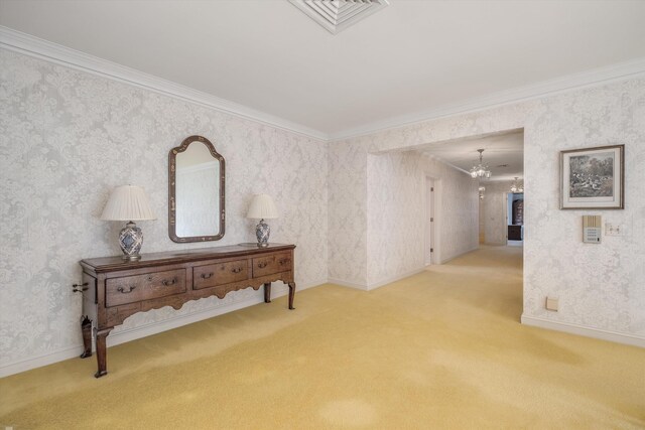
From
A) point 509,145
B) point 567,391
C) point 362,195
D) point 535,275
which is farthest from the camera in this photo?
point 509,145

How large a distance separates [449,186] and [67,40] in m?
7.55

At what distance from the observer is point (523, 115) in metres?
3.13

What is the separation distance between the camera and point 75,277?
244cm

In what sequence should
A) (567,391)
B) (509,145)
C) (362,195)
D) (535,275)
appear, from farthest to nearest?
(509,145)
(362,195)
(535,275)
(567,391)

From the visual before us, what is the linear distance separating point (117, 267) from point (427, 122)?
3737mm

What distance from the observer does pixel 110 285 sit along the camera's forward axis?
7.09 feet

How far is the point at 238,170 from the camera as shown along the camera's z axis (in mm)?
3648

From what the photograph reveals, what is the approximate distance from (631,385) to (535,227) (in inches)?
59.8

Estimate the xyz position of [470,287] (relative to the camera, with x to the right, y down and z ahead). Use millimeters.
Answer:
(2379, 1169, 4613)

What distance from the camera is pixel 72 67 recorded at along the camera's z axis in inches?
95.7

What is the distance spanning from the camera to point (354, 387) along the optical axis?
1985 mm

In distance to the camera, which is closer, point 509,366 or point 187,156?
point 509,366

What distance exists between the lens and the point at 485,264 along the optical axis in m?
6.76

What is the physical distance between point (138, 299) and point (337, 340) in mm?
1750

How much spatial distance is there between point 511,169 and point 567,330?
22.1 ft

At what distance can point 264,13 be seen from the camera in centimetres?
198

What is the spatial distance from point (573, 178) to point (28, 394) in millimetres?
4835

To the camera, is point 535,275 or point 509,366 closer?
point 509,366

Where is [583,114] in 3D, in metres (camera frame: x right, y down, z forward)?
(2.58, -1.00, 2.83)

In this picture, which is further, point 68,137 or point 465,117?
point 465,117

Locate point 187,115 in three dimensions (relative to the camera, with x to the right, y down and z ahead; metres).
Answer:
(-1.49, -1.10, 3.17)

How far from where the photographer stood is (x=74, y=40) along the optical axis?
226 cm
